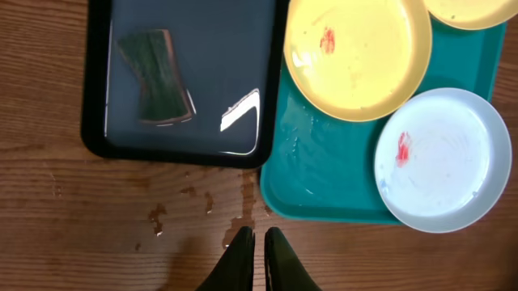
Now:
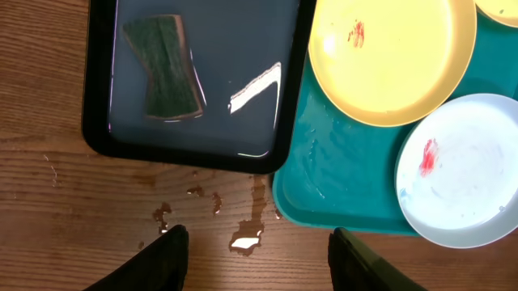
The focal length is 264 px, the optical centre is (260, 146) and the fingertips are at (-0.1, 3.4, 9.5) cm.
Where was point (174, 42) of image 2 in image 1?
[163, 53]
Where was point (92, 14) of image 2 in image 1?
[90, 31]
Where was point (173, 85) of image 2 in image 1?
[164, 91]
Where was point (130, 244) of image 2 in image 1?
[127, 246]
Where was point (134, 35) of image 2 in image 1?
[128, 49]
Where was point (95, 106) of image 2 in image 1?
[92, 113]
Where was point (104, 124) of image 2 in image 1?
[100, 130]
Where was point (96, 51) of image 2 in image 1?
[94, 64]
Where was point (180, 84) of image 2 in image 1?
[170, 90]
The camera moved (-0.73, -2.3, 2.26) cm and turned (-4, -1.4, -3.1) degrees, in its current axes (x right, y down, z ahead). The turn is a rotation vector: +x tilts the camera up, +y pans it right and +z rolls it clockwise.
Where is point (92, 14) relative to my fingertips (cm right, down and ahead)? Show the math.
In image 1: (90, 31)
Lens distortion: small
Corrected for the turn = (90, 31) rotated by (4, 1.4, 3.1) degrees = (100, 1)
Disparity in y = 1 - 14 = -13 px
Pixels from centre = 1 - 146 = -145 px
Depth = (focal length · move down - pixels from centre · move ahead) / disparity = (264 · (-2.3) - (-145) · 2.26) / (-13) = (-607.2 - (-327.7)) / (-13) = -279.5 / (-13) = 21.5 cm
Right of the camera ≈ -13.8 cm
Down from the camera ≈ -10.9 cm
Offset = (right, down, depth) - fingertips = (-13.8, -10.9, 21.5) - (-0.1, 3.4, 9.5) = (-13.7, -14.3, 12.0) cm
Would closing now pinch that exact spot? no
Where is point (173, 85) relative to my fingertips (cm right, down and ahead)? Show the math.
In image 1: (164, 91)
Lens distortion: small
Corrected for the turn = (164, 91) rotated by (4, 1.4, 3.1) degrees = (173, 67)
Disparity in y = 67 - 85 = -18 px
Pixels from centre = 67 - 146 = -79 px
Depth = (focal length · move down - pixels from centre · move ahead) / disparity = (264 · (-2.3) - (-79) · 2.26) / (-18) = (-607.2 - (-178.54)) / (-18) = -428.66 / (-18) = 23.8 cm
Right of the camera = (x - centre x) · depth / focal length = (173 - 260) · 23.8 / 264 = -7.8 cm
Down from the camera = (y - centre y) · depth / focal length = (85 - 146) · 23.8 / 264 = -5.5 cm
Offset = (right, down, depth) - fingertips = (-7.8, -5.5, 23.8) - (-0.1, 3.4, 9.5) = (-7.7, -8.9, 14.3) cm
Would closing now pinch that exact spot? no
